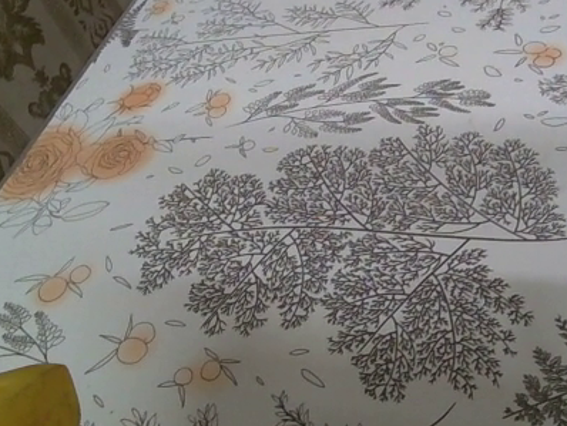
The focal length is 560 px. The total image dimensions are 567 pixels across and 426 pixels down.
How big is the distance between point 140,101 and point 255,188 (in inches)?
3.71

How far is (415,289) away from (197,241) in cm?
8.4

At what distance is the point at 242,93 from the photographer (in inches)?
10.29

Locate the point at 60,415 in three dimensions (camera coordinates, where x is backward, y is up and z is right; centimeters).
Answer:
(-9.6, -3.3, -3.6)

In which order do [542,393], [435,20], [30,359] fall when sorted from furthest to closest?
[435,20] > [30,359] > [542,393]

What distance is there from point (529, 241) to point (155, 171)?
0.504 feet

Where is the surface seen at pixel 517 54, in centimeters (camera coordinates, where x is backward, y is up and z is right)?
(-22.7, 6.8, 10.1)

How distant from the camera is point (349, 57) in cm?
25.6

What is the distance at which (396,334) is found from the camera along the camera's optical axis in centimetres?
16.9

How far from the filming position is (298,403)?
0.542 feet

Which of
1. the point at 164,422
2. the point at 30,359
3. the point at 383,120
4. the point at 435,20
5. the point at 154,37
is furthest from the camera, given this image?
the point at 154,37

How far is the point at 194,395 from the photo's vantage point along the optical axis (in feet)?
0.579

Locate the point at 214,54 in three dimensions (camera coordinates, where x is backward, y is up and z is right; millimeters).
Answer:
(-287, 82, -35)

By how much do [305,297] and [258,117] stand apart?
0.312ft

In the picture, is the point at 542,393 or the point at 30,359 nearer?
the point at 542,393

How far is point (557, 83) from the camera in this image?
0.692 feet

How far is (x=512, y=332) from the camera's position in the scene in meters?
0.158

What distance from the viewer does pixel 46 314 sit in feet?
0.699

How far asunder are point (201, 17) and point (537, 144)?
0.201m

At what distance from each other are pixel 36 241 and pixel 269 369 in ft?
0.398

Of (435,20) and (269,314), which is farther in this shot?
(435,20)

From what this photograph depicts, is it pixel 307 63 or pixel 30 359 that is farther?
pixel 307 63

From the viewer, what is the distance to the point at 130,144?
0.260m
